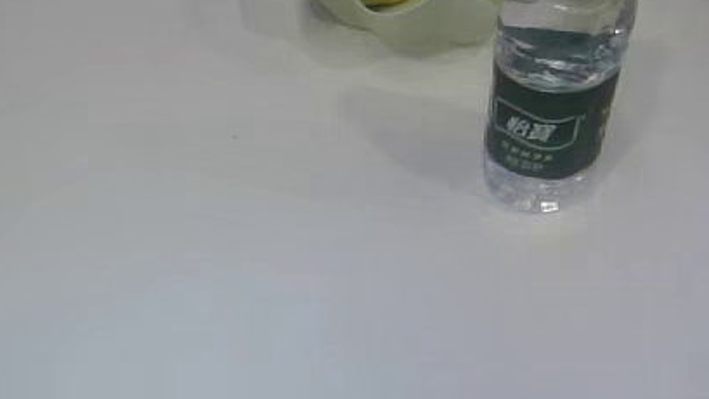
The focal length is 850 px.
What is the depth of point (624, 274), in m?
0.42
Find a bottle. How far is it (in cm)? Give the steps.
Pixel: (553, 75)
Edge pixels: (495, 44), (617, 76)
Size in the image = sqrt((617 - 495)^2 + (76 - 44)^2) = 126 px
Actual size: about 5.8 cm
Distance = focal length * actual size / size in the image = 850 * 5.8 / 126 = 39.1 cm
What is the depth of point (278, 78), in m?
0.54
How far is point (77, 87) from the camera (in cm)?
55.1
